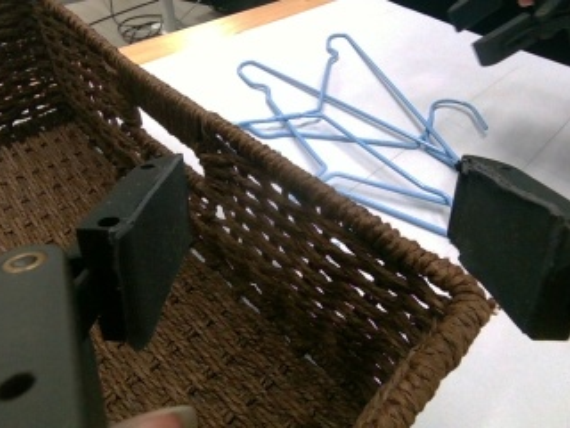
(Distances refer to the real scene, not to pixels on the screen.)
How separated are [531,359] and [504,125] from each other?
264mm

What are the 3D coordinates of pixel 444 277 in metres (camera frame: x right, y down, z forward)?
(0.052, 0.021, 0.124)

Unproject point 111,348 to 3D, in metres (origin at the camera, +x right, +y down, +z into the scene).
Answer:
(-0.098, 0.076, 0.220)

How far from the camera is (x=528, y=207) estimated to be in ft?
0.269

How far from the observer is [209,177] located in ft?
0.702

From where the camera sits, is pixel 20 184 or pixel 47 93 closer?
pixel 20 184

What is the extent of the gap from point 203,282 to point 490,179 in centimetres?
19.7

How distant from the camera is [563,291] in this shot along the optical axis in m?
0.078

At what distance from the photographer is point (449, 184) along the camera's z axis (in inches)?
13.23

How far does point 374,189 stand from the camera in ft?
1.069

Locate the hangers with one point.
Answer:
(346, 134)

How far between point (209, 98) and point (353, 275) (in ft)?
1.017

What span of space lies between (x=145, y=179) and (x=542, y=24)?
0.994 ft

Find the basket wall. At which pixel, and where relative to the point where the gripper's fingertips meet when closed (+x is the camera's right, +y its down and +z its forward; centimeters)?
(275, 268), offset (-1.3, 3.3, 9.3)

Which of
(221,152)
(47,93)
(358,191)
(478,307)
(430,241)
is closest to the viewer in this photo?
(478,307)

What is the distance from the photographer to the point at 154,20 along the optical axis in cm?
203.8

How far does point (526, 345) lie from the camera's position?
9.26 inches

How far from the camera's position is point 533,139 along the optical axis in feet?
1.271

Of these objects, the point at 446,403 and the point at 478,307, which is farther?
the point at 446,403
